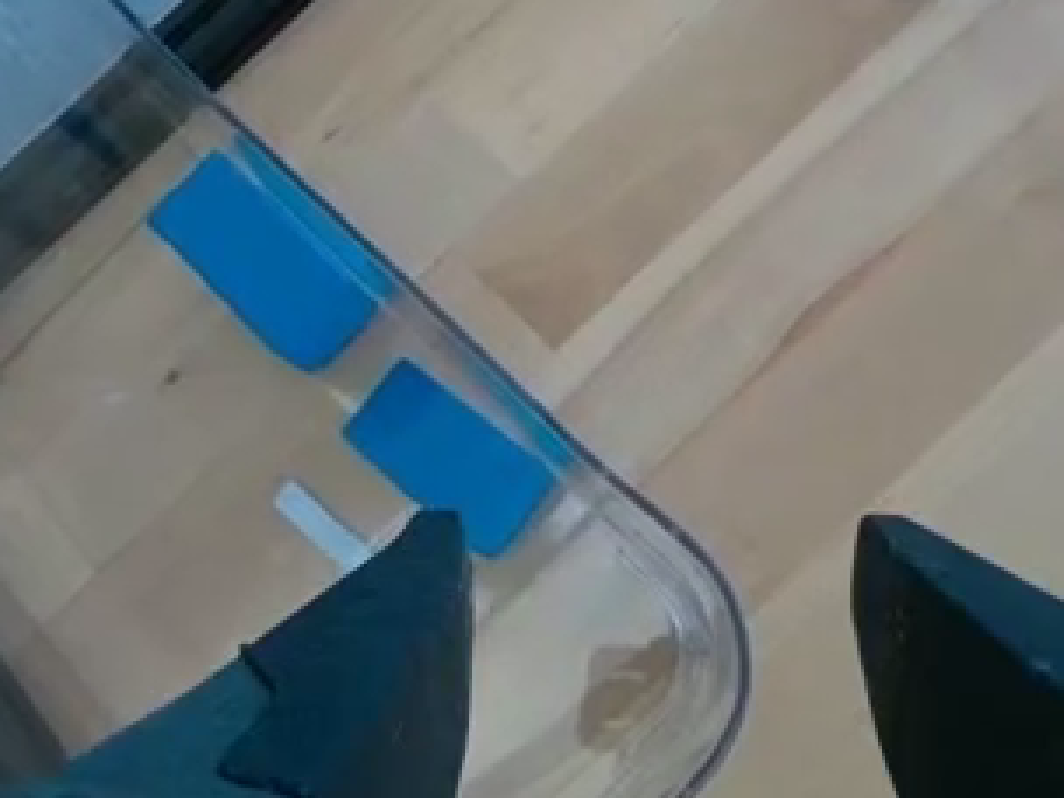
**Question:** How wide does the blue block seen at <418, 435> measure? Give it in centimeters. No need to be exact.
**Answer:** 3 cm, roughly.

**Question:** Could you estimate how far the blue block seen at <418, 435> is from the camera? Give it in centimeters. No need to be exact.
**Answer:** The blue block seen at <418, 435> sits about 33 cm away.

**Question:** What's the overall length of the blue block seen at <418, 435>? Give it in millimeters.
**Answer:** Roughly 61 mm at its longest.

